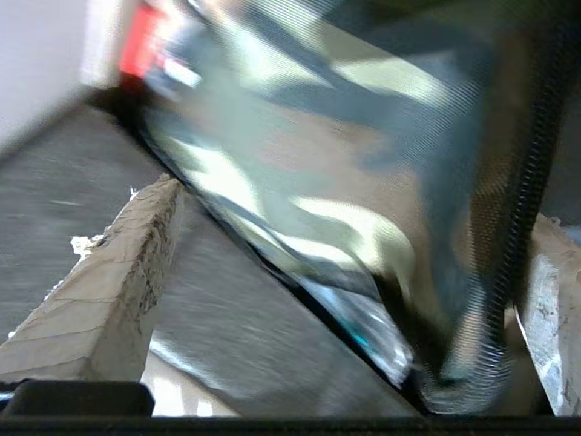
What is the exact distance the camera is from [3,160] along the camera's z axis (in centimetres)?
51.3

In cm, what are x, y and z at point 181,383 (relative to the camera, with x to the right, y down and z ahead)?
(-17.3, 26.2, 61.9)

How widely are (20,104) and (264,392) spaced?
1.826 feet

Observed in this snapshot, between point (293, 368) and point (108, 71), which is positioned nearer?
point (108, 71)

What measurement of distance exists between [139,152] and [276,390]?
46.1 centimetres

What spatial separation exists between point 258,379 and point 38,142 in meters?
0.497

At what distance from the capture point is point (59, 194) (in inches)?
21.02

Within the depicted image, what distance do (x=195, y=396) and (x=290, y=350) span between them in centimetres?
17.9

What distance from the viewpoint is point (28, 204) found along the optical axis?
51.5 centimetres

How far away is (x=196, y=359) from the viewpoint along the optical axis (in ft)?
2.059

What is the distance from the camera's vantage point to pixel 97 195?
1.826 ft

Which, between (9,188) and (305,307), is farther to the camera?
(305,307)

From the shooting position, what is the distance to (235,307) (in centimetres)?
67.0

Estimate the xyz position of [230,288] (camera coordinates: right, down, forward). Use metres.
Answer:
(-0.101, 0.121, 0.670)

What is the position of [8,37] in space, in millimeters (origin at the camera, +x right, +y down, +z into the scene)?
(-246, -158, 345)

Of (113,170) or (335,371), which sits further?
(335,371)

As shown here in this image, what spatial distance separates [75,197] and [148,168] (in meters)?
0.108

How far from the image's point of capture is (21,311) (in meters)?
0.497

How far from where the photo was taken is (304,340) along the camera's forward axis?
0.728 m

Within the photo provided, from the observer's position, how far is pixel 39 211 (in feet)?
1.705

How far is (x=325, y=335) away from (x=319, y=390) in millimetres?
101
